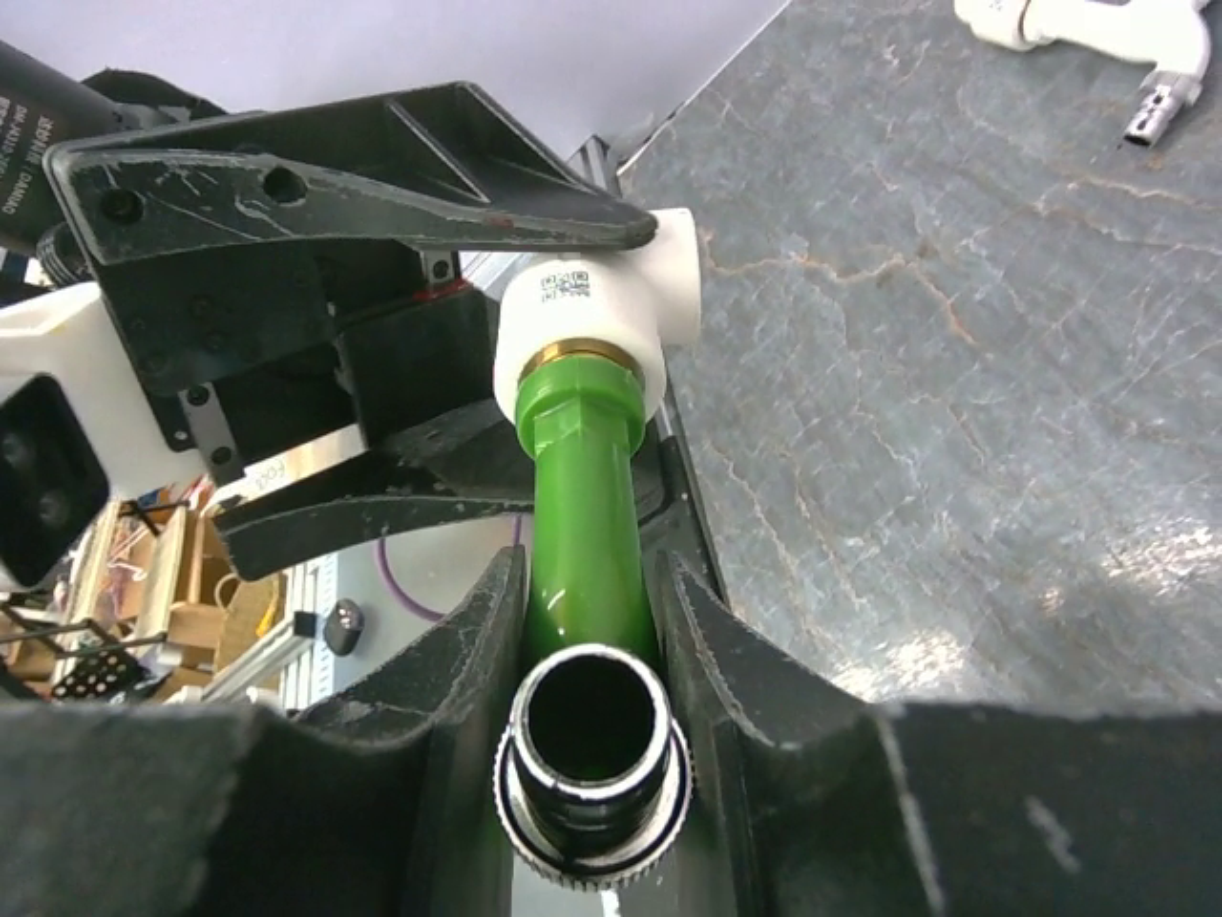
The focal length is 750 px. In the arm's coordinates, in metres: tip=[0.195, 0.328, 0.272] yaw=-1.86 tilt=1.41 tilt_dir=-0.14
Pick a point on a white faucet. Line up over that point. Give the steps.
White faucet: pixel (1165, 33)
Spot straight below the gripper: (1018, 709)
Gap right in the picture ≈ 0.142 m
Gap up in the picture ≈ 0.275 m
Picture right, in the arm's axes = (cos(yaw), sin(yaw)) = (cos(-1.86), sin(-1.86)) = (-0.285, -0.958)
Picture up, in the arm's axes = (-sin(yaw), cos(yaw)) = (0.958, -0.285)
Move = gap right × picture right + gap up × picture up = 0.142 × (-0.285, -0.958) + 0.275 × (0.958, -0.285) = (0.223, -0.214) m
Target = tip + move = (0.195, 0.328) + (0.223, -0.214) = (0.418, 0.114) m
Distance to move = √(0.223² + (-0.214)²) = 0.309 m
Lined up to begin with (within 0.02 m)? 0.309 ≥ 0.02, so no
